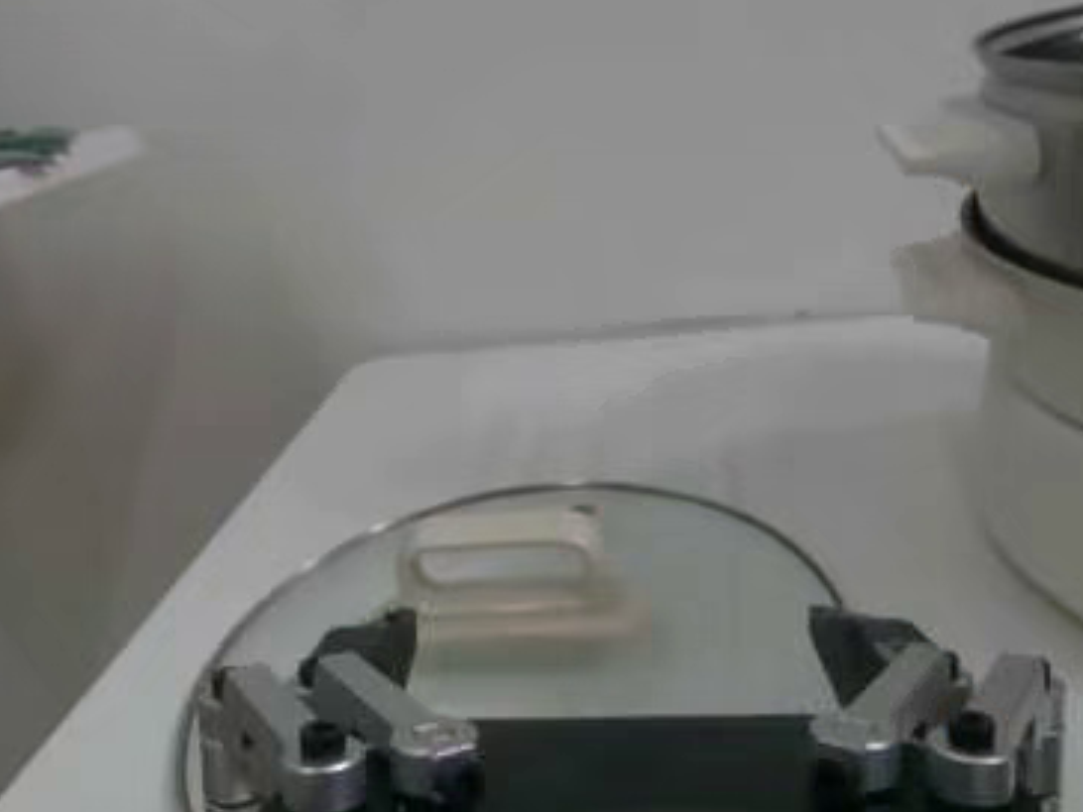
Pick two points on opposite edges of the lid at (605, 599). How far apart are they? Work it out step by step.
Physical size ~ 27.6 cm
Edge pixels: (259, 604), (836, 597)
Size in pixels = sqrt((836 - 259)**2 + (604 - 597)**2) = 577 px
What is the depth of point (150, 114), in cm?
74.0
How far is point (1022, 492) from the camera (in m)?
0.399
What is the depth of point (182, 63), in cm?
72.0
